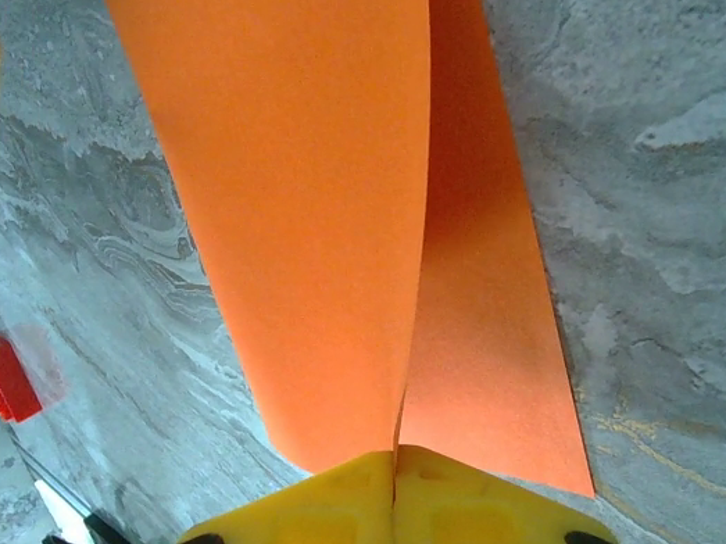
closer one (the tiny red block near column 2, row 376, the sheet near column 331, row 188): sheet
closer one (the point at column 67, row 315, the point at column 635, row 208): point at column 635, row 208
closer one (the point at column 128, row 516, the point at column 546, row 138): point at column 546, row 138
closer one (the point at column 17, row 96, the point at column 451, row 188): point at column 451, row 188
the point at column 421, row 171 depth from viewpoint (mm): 100
